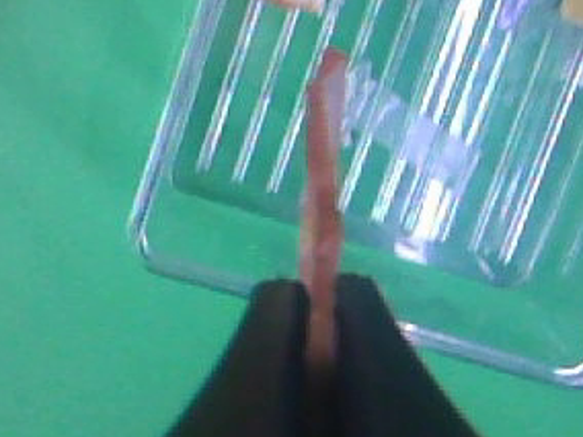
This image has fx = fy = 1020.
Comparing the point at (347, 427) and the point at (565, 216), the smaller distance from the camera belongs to the point at (347, 427).
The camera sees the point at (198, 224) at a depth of 312 millimetres.
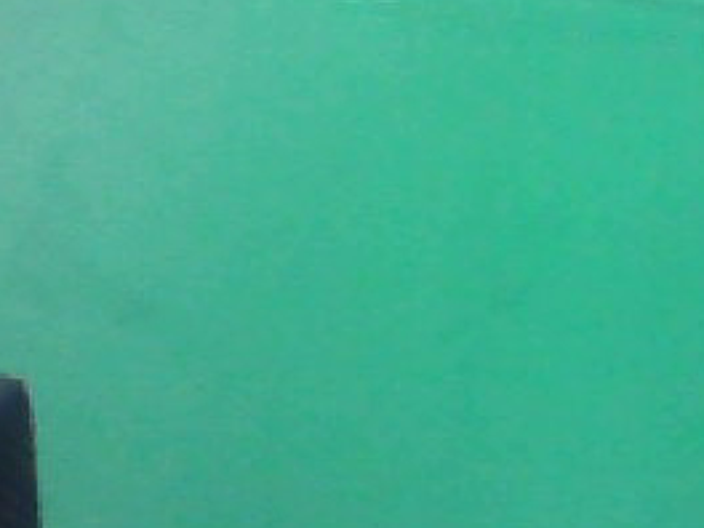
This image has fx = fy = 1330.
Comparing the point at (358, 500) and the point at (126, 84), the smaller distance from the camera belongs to the point at (358, 500).
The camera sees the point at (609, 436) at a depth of 343 millimetres.
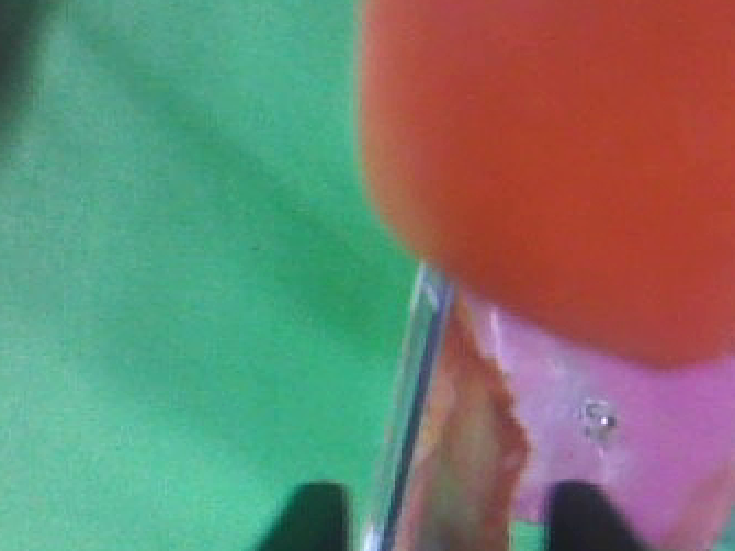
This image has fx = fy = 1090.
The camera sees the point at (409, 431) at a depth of 190 millimetres.
